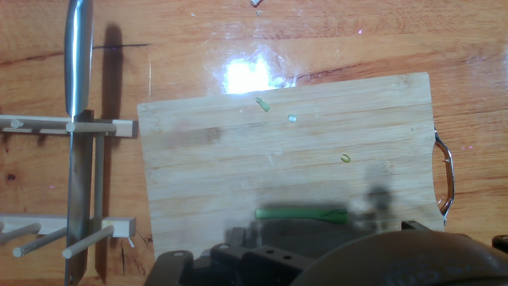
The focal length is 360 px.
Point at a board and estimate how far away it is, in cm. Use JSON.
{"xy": [236, 161], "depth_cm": 41.0}
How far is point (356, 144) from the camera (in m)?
0.408
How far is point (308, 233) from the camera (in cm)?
41.0
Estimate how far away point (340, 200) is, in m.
0.409
